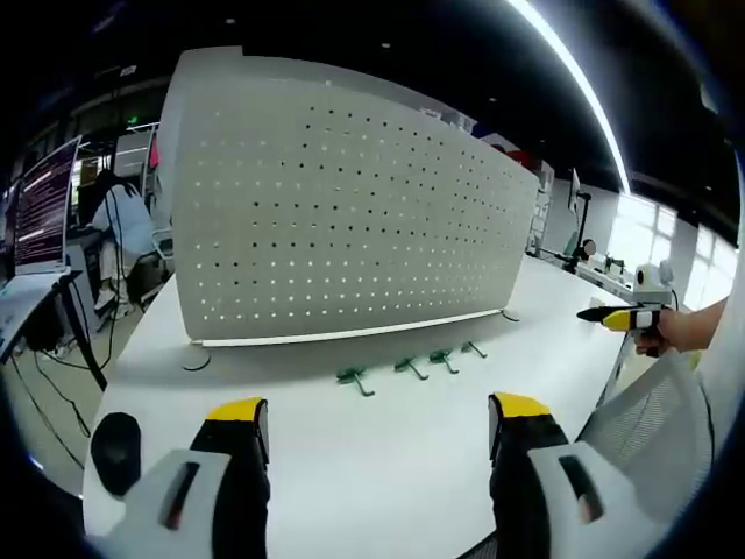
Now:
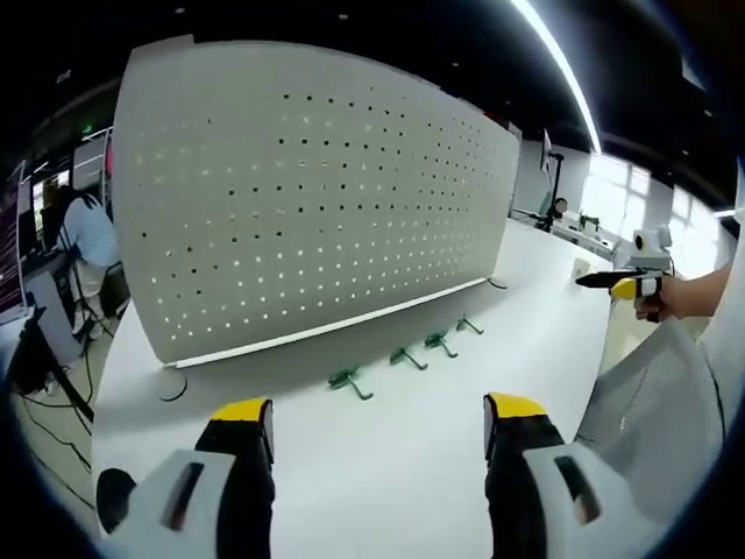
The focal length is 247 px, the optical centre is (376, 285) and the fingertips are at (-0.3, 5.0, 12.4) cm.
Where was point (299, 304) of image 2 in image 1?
[322, 308]
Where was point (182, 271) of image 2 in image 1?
[225, 263]
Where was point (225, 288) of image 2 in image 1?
[259, 283]
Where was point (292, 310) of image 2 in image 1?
[315, 312]
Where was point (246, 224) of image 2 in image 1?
[284, 232]
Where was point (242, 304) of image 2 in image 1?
[272, 300]
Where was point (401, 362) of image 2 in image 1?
[405, 371]
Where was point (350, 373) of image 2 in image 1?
[357, 373]
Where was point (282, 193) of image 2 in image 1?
[317, 211]
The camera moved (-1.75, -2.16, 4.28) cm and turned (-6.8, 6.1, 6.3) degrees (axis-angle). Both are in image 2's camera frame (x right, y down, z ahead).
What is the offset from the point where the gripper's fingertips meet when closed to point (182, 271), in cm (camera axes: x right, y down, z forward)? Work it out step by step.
In image 1: (225, 263)
Lens distortion: too large to triangulate
Depth by eye ≈ 20.4 cm
Right of the camera ≈ -20.9 cm
Down from the camera ≈ -1.4 cm
From the fingertips = (right, down, depth) − fingertips = (-20.9, -1.4, 20.4) − (-0.3, 5.0, 12.4) = (-20.6, -6.4, 8.0) cm
Between the fingers? no
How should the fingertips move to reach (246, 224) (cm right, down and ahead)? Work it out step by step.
In image 1: (284, 232)
Lens distortion: too large to triangulate
Depth by eye ≈ 22.9 cm
Right of the camera ≈ -13.8 cm
Down from the camera ≈ -6.4 cm
From the fingertips = (right, down, depth) − fingertips = (-13.8, -6.4, 22.9) − (-0.3, 5.0, 12.4) = (-13.5, -11.4, 10.5) cm
Between the fingers? no
